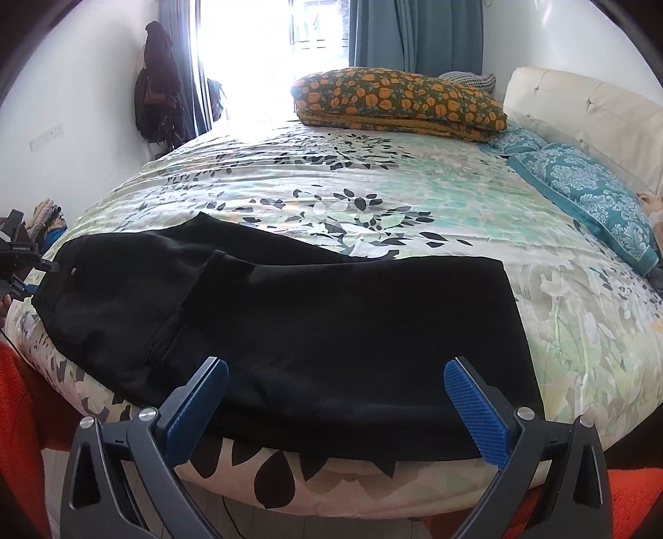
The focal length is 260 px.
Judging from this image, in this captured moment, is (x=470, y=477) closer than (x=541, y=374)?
Yes

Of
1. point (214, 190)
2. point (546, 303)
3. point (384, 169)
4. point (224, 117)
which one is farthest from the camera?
point (224, 117)

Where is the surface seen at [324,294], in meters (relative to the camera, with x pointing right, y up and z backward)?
(-0.009, -0.008, -0.221)

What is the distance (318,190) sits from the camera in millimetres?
436

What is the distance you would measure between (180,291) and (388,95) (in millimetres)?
1032

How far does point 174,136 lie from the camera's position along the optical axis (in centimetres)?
183.9

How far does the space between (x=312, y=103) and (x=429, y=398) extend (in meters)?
1.092

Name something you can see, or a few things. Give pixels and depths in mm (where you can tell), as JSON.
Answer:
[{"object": "teal pillows", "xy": [588, 194]}, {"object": "black pants", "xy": [314, 331], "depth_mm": 197}, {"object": "headboard", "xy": [580, 103]}, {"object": "orange-flowered pillow", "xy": [397, 99], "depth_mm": 807}, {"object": "leaf-print duvet", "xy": [373, 199], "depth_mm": 417}]

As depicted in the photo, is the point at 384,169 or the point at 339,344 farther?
the point at 384,169

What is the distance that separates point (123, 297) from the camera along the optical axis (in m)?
0.213

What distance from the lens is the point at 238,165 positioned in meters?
0.580

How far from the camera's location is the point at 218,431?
141 mm

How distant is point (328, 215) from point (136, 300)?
0.285 meters

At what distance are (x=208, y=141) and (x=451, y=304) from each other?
47.72 inches

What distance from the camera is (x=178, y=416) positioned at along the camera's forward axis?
6.2 centimetres

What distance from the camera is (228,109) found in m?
2.610

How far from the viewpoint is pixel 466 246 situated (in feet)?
1.000

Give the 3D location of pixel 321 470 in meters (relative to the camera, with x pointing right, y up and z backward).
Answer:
(-0.009, -0.117, -0.131)
